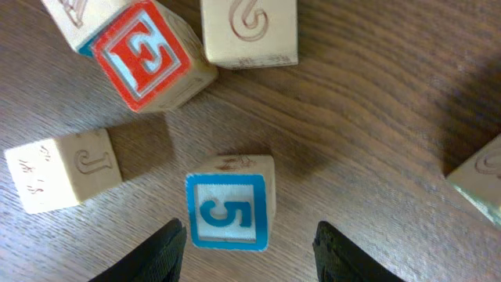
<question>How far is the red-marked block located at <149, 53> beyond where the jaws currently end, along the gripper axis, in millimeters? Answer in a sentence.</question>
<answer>For the fingertips to be even with the red-marked block located at <149, 53>, the arm must advance 21 mm.</answer>
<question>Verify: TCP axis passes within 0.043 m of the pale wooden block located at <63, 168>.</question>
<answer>No</answer>
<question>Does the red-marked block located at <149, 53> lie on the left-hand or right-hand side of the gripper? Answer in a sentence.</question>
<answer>The red-marked block located at <149, 53> lies to the gripper's left.</answer>
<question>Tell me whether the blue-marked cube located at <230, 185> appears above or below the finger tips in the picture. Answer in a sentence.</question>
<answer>In the picture, the blue-marked cube located at <230, 185> is above the finger tips.</answer>
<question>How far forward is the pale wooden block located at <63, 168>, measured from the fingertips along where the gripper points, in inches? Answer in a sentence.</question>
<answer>Along the tool axis, the pale wooden block located at <63, 168> sits beyond the tool tip by 0.7 in.</answer>
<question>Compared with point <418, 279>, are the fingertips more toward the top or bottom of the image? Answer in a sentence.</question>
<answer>The fingertips are nearer the top of the image than point <418, 279>.</answer>
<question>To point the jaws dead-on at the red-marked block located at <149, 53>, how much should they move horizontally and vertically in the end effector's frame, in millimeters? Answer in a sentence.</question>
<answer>In the gripper frame, pointing the fingers straight at the red-marked block located at <149, 53> calls for a shift of 35 mm to the left and 62 mm up.</answer>
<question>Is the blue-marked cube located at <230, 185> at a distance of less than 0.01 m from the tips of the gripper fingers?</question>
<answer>No</answer>
